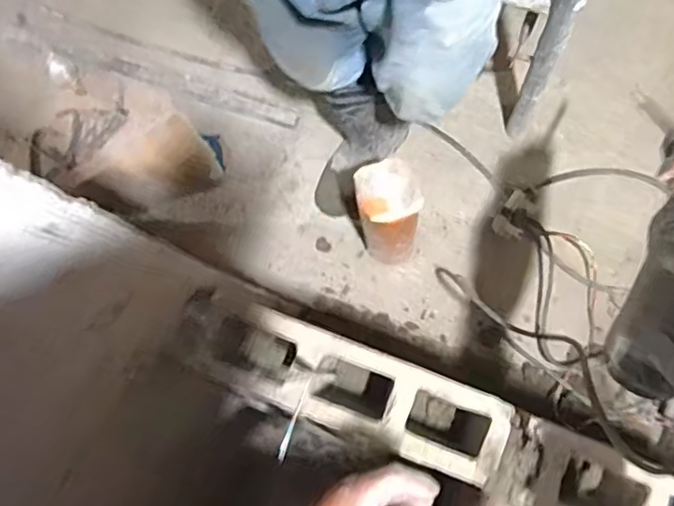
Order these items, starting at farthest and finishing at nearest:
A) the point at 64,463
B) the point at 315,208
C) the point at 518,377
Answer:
the point at 315,208
the point at 518,377
the point at 64,463

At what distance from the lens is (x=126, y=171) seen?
1.431m

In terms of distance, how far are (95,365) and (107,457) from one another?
150 mm

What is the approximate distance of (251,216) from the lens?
1.469 m

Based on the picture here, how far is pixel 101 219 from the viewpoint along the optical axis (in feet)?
1.706

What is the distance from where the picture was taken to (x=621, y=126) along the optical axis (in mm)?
1337

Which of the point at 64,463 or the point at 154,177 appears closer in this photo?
the point at 64,463

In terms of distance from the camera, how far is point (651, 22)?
130.8 centimetres

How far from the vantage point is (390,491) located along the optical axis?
510 mm

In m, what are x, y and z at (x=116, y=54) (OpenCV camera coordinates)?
(-0.538, -0.495, 1.594)

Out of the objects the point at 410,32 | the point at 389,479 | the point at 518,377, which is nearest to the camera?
the point at 389,479

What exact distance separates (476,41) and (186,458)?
2.272 ft

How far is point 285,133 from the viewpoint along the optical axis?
1463 millimetres

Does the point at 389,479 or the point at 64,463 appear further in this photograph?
the point at 64,463

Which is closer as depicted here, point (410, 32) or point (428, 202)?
point (410, 32)

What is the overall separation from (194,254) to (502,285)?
71.4cm

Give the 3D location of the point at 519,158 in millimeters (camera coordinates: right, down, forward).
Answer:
(427, -220, 1405)

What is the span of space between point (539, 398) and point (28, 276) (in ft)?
3.534

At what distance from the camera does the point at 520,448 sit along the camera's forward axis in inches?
27.39

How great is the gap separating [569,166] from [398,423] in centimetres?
90.3

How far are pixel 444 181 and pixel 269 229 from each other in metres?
0.413

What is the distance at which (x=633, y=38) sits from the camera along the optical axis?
1.318 m

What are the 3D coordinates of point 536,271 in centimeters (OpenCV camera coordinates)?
(43.8, 3.9, 132.2)
